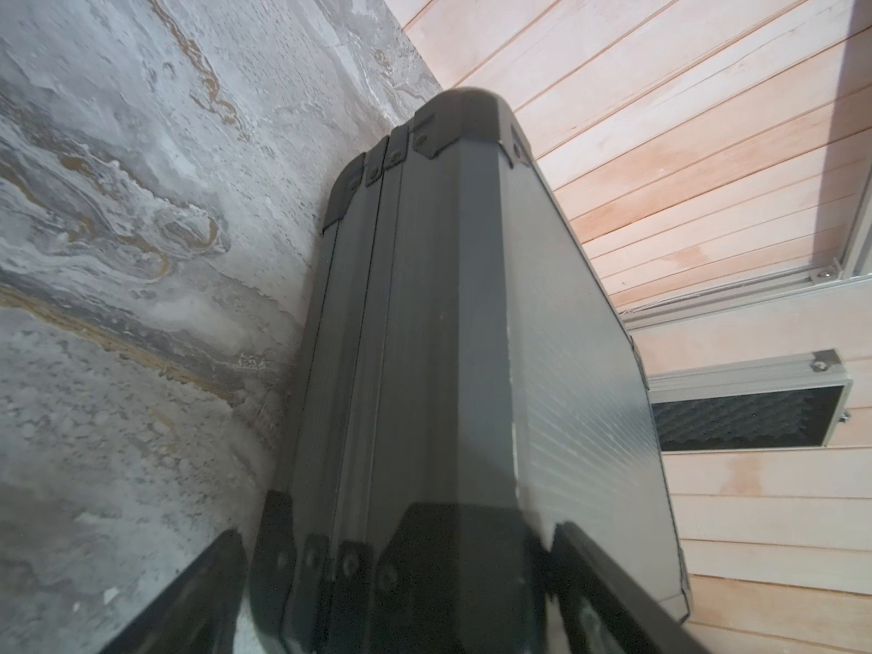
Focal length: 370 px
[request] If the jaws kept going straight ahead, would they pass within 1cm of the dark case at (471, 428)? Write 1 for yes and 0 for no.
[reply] 0
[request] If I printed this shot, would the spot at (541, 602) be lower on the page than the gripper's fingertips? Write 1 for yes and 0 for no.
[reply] 1.
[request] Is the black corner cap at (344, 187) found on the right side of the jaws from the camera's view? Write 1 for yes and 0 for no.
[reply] 0
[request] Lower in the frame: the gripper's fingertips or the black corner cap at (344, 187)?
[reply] The gripper's fingertips.
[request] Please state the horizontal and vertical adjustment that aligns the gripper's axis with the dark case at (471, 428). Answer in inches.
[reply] Right: 0.7in, then up: 1.0in.
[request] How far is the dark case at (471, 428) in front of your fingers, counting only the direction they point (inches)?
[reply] Around 0.5in.
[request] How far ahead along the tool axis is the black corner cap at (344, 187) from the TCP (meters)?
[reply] Around 0.138m.
